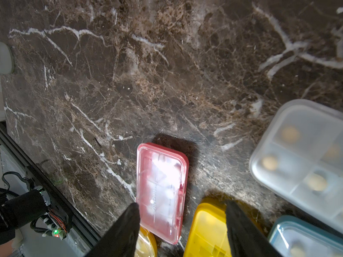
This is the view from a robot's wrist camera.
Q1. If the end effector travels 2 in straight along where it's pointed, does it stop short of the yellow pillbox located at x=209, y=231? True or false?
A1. False

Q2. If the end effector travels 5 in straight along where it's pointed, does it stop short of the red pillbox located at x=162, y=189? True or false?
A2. False

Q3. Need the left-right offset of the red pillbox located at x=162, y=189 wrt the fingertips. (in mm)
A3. Roughly 24 mm to the left for the red pillbox located at x=162, y=189.

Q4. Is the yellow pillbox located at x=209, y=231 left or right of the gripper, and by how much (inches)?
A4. 1.1 in to the right to line up with the yellow pillbox located at x=209, y=231.

